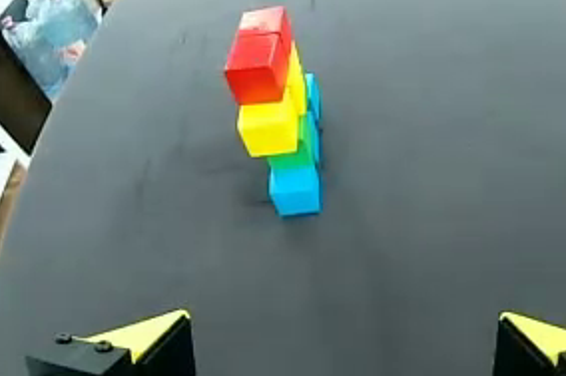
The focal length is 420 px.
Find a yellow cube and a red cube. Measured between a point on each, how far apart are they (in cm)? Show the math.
Yellow cube: at (268, 126), depth ≈ 25.0 cm
Red cube: at (258, 58), depth ≈ 23.8 cm
Difference in the image plane ≈ 4.0 cm
Depth difference = 25.0 - 23.8 = 1.2 cm
Straight-line distance = √(difference in the image plane² + depth difference²) = √(4.0² + 1.2²) = 4.2 cm
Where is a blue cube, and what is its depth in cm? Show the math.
Pixel: (293, 188)
Edge pixels: (270, 191), (319, 191)
Size in pixels = 319 - 270 = 49 px
Physical size ≈ 3.4 cm
Distance = focal length × physical size / size in pixels = 420 × 3.4 / 49 = 29.1 cm
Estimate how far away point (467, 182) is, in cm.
30.8
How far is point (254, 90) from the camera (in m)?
0.246
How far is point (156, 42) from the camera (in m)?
0.486
